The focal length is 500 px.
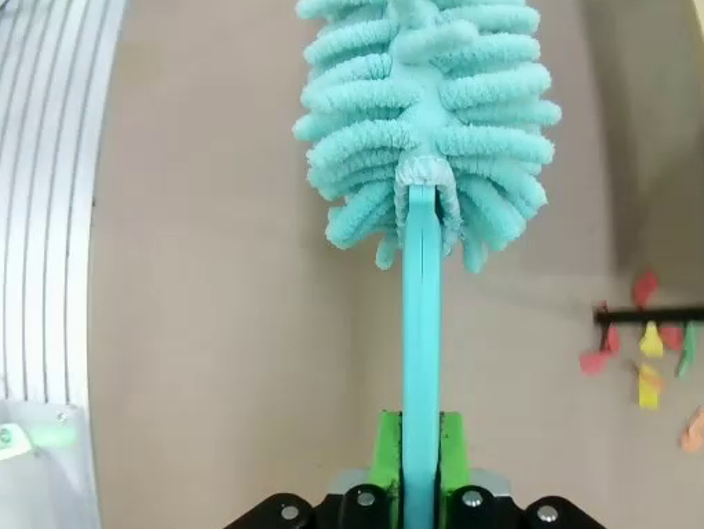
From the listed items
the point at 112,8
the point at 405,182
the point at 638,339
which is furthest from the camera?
the point at 112,8

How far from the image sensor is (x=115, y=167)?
1.219ft

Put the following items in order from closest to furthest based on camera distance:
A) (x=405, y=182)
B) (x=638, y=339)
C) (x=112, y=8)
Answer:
(x=405, y=182)
(x=638, y=339)
(x=112, y=8)

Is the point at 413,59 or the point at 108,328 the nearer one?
the point at 413,59

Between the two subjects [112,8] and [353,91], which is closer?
[353,91]

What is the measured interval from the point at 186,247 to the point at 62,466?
0.217 meters

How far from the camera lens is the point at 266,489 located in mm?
334

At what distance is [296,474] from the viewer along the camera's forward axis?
0.334m

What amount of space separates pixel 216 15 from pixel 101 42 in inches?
4.44

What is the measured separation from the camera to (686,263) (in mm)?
335

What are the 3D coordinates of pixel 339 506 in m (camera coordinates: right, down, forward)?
(-0.003, 0.051, 0.098)

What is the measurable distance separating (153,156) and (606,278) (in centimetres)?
35.9

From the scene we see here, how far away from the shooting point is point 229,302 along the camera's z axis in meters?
0.354

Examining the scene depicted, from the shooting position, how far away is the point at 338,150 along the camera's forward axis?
122mm

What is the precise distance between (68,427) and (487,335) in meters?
0.340

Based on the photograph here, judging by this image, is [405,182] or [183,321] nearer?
[405,182]

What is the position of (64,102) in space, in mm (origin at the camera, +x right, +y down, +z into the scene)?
(-257, -148, 384)

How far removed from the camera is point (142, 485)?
0.339 metres

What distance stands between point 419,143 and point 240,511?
1.036 ft

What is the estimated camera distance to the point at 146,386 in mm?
350

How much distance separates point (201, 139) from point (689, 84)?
415 millimetres

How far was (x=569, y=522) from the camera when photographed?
0.085 metres

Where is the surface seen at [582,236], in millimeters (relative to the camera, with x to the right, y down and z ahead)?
(168, -23, 343)
